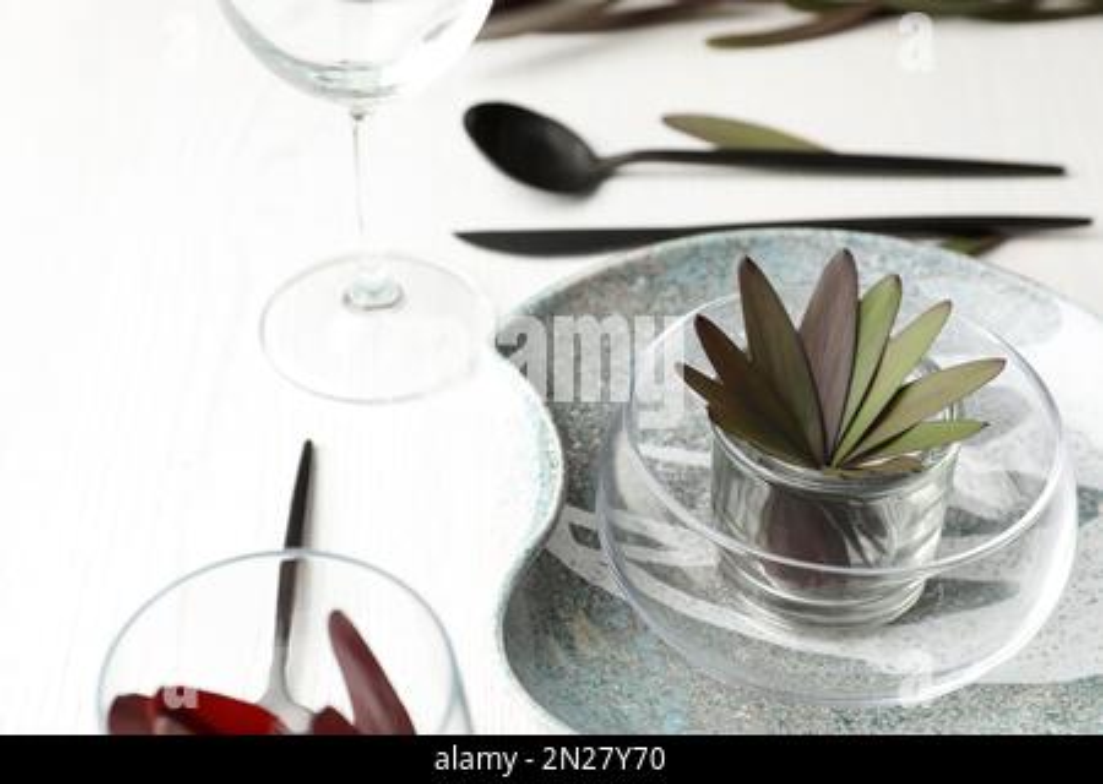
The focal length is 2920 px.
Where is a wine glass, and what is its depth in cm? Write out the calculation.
Position in the image: (241, 638)
Edges: (118, 633), (452, 652)
Size in pixels = sqrt((452 - 118)^2 + (652 - 633)^2) = 335 px
Real size ≈ 8.0 cm
Depth = focal length * real size / size in pixels = 2920 * 8.0 / 335 = 69.7 cm
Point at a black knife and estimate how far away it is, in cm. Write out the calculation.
Position in the image: (682, 231)
Edges: (457, 236), (1089, 221)
Size in pixels = sqrt((1089 - 457)^2 + (236 - 221)^2) = 632 px
Real size ≈ 20.8 cm
Depth = focal length * real size / size in pixels = 2920 * 20.8 / 632 = 96.1 cm
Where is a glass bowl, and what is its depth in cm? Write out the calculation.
Position in the image: (814, 594)
Edges: (599, 520), (1069, 554)
Size in pixels = sqrt((1069 - 599)^2 + (554 - 520)^2) = 471 px
Real size ≈ 13.0 cm
Depth = focal length * real size / size in pixels = 2920 * 13.0 / 471 = 80.6 cm
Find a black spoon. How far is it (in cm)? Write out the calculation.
Position in the image: (587, 167)
Edges: (469, 133), (1062, 172)
Size in pixels = sqrt((1062 - 469)^2 + (172 - 133)^2) = 594 px
Real size ≈ 20.4 cm
Depth = focal length * real size / size in pixels = 2920 * 20.4 / 594 = 100.3 cm
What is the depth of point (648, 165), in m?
1.01
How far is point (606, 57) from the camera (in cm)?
106.4
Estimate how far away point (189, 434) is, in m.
0.88
